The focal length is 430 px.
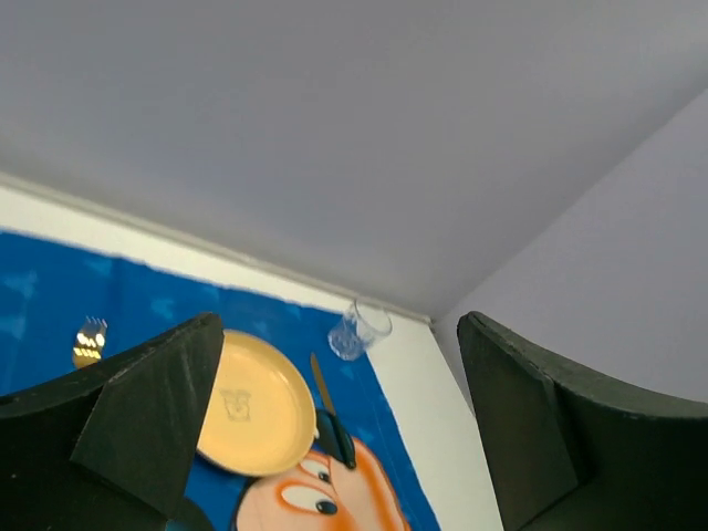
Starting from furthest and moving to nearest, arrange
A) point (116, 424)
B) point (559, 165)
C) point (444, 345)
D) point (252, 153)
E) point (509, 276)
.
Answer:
point (444, 345), point (509, 276), point (559, 165), point (252, 153), point (116, 424)

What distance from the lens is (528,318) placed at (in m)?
0.95

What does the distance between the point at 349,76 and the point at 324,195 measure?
0.20 m

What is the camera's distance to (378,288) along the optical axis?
968 mm

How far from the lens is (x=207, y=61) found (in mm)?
543

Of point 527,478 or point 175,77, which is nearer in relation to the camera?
point 527,478

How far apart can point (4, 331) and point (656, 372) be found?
941 millimetres

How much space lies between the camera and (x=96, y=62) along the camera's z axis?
20.03 inches

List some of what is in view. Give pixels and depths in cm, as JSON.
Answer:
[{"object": "plate", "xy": [252, 404], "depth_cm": 55.2}]

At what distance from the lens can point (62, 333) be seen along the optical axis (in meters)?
0.46

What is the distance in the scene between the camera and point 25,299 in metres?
0.46

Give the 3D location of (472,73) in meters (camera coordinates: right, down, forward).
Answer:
(0.177, -0.303, 0.656)

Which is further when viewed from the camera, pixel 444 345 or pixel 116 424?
pixel 444 345

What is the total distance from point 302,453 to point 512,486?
46.0 centimetres

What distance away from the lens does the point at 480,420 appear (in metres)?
0.13

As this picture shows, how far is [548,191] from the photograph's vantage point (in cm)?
89.7

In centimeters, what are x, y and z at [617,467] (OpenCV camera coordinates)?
(3.7, 2.8, 6.1)

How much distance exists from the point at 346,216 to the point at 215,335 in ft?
2.16
